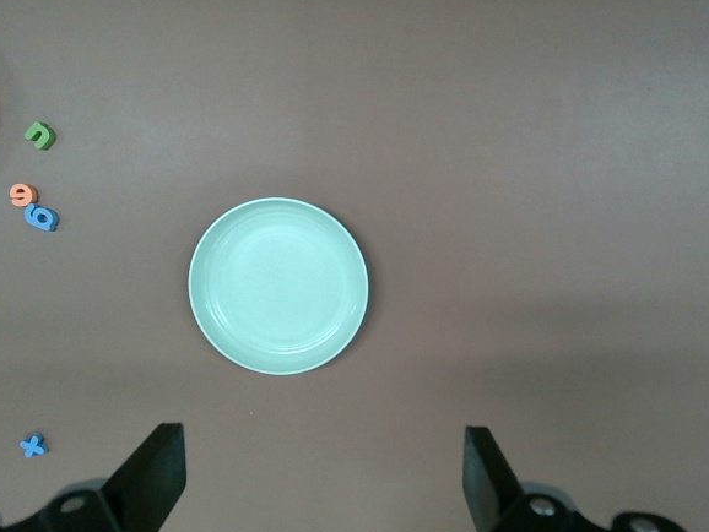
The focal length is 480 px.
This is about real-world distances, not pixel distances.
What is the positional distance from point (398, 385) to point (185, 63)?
43.6 centimetres

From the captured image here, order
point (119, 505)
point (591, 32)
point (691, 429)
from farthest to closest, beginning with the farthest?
1. point (691, 429)
2. point (591, 32)
3. point (119, 505)

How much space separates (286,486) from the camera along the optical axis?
581 millimetres

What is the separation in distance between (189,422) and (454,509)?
1.115ft

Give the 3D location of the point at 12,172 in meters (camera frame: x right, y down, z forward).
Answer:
(-0.390, -0.107, 0.541)

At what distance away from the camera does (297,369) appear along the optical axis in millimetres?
539

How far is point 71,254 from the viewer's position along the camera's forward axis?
552 millimetres

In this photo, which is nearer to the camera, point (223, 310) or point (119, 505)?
point (119, 505)

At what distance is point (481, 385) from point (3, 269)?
22.76 inches

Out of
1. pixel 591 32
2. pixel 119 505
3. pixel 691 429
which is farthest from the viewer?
pixel 691 429

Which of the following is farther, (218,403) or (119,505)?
(218,403)

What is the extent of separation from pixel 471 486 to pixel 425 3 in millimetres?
505

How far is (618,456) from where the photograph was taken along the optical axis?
0.562 metres

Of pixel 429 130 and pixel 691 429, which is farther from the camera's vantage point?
pixel 691 429

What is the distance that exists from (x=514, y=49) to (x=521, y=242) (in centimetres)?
20.9

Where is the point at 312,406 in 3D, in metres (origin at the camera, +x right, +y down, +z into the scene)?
(-0.050, 0.167, 0.566)

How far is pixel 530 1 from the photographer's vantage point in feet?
1.639

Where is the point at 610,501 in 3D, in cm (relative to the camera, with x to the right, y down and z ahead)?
(31.1, 28.8, 56.9)

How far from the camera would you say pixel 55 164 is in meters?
0.539

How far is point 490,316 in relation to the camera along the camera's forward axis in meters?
0.545

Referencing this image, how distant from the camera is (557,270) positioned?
53.6 centimetres

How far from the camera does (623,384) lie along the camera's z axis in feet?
1.805

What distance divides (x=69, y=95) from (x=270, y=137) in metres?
0.230
